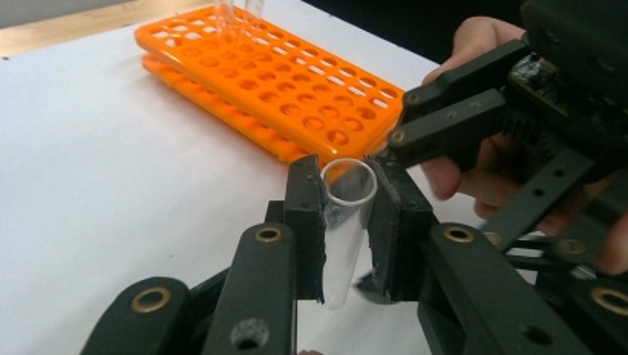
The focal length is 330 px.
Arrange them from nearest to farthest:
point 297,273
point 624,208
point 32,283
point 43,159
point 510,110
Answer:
point 297,273, point 624,208, point 510,110, point 32,283, point 43,159

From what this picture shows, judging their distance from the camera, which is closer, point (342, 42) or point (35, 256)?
point (35, 256)

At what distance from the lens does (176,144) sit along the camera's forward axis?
282mm

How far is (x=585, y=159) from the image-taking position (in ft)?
0.37

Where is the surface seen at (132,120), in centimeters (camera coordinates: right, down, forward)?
(-16.1, -5.1, 29.2)

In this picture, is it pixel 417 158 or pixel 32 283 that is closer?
pixel 417 158

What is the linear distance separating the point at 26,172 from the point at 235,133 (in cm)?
15.6

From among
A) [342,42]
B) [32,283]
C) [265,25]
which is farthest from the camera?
[342,42]

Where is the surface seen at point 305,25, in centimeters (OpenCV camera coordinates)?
(-1.2, -22.0, 48.0)

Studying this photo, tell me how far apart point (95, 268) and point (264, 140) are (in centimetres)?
14.8

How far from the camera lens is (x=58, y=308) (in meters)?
0.18

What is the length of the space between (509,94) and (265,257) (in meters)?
0.13

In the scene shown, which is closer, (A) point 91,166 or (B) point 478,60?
(B) point 478,60

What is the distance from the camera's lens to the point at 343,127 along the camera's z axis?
0.26 metres

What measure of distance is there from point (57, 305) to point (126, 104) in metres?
0.19

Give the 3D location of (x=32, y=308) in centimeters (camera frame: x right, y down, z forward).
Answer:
(-15.5, 7.2, 17.9)

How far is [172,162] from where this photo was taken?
267 mm

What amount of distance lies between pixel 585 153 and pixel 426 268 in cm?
8.5

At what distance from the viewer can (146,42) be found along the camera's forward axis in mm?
299

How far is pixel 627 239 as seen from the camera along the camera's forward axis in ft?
0.35

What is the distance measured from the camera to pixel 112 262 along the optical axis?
8.02 inches

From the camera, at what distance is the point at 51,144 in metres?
0.26

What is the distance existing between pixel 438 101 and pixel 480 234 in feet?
0.32
